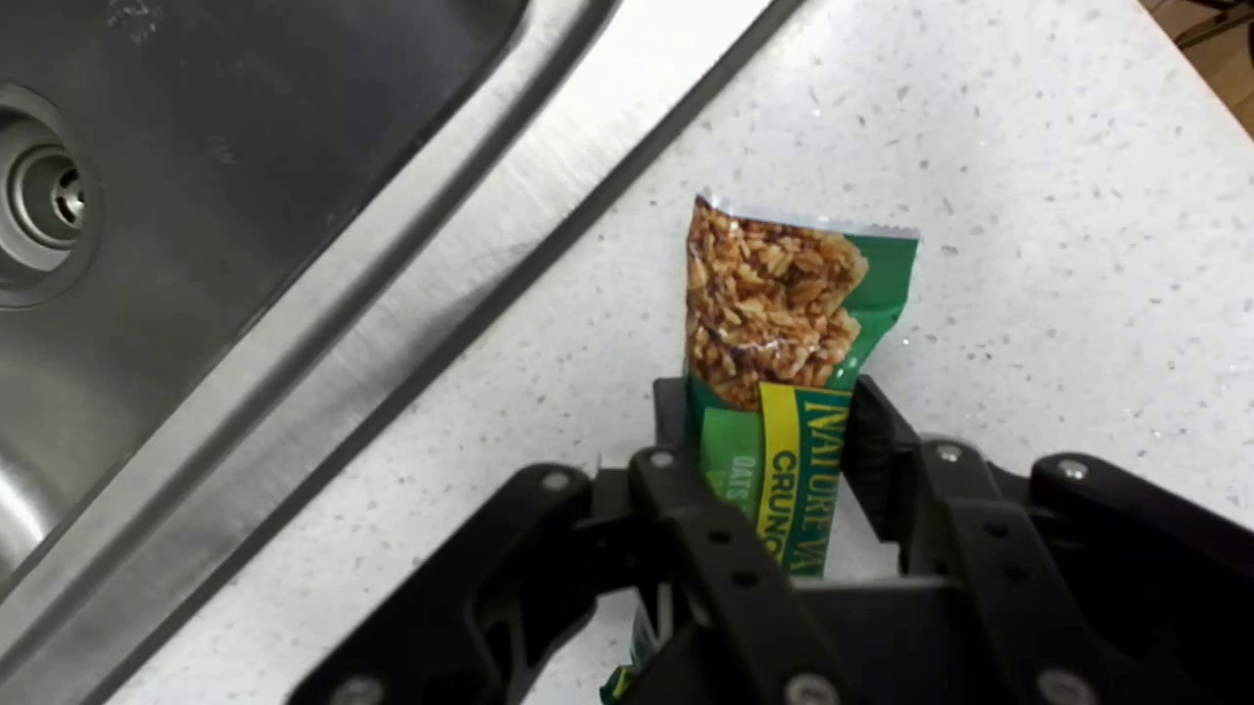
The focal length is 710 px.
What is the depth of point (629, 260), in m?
0.206
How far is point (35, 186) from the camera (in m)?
0.401
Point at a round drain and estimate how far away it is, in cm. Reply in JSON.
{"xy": [50, 192], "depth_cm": 40.6}
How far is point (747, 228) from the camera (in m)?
0.149
